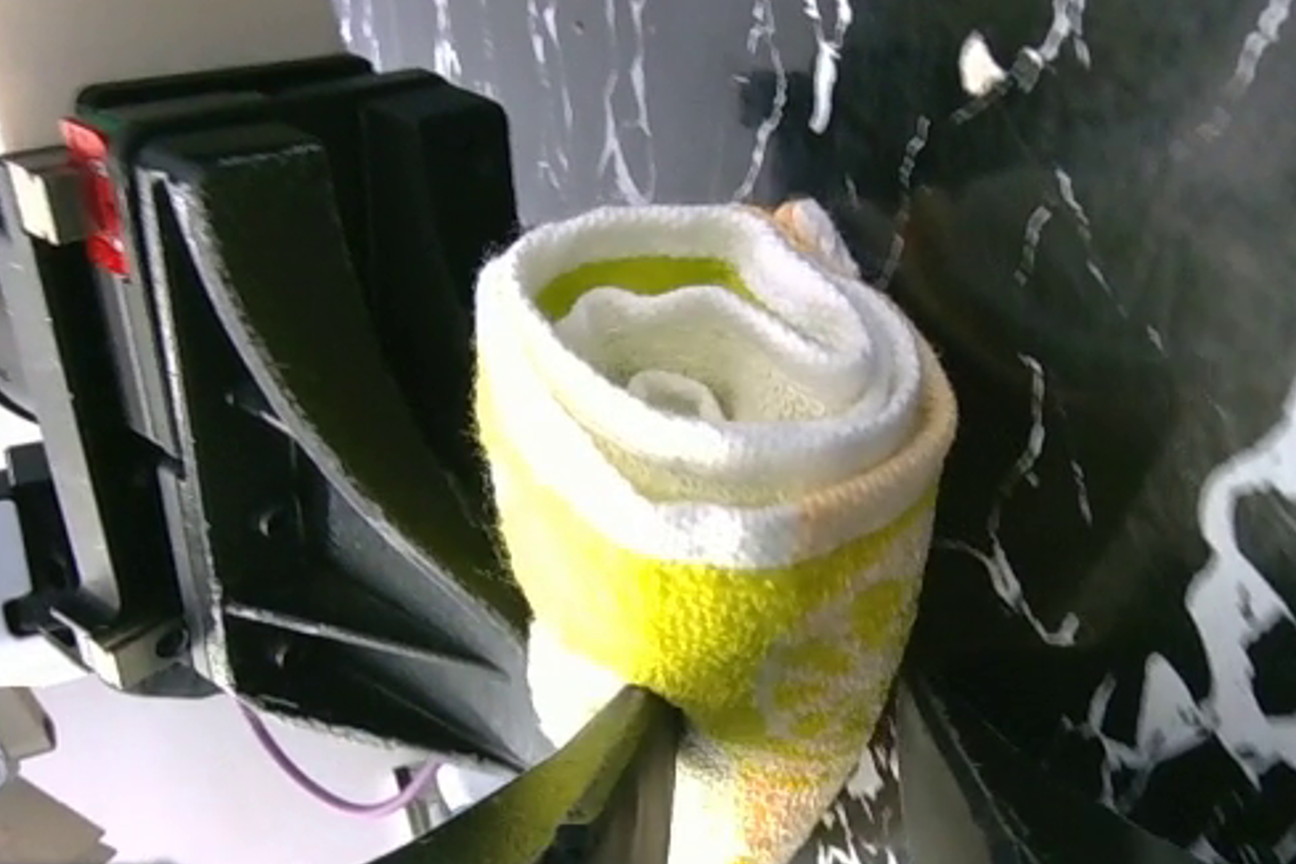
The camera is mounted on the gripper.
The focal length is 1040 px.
> What size is the towel along its longest edge? Answer in inches. Format: JSON
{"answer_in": 3.6}
> Could you tell me the width of the towel? Answer in inches. Format: JSON
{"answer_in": 2.0}
